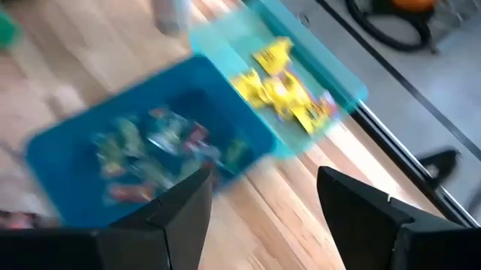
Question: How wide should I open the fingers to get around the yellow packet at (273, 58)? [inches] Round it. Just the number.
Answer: 2

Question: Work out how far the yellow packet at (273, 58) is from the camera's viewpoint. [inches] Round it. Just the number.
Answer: 17

